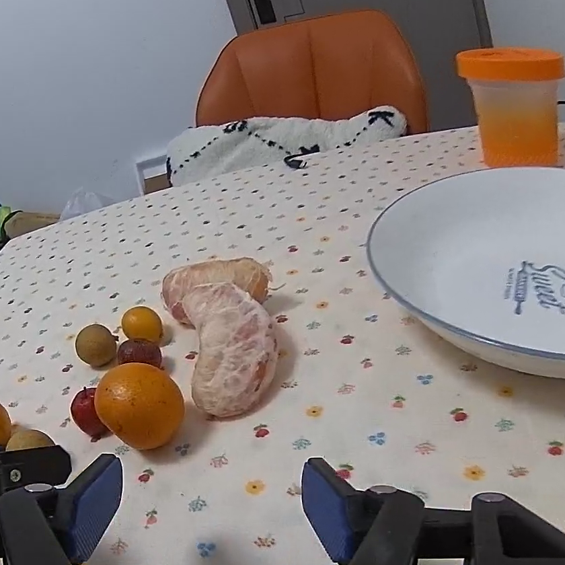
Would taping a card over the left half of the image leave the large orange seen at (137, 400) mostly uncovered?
no
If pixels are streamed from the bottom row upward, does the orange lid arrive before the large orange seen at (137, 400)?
no
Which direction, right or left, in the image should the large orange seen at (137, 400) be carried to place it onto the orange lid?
right
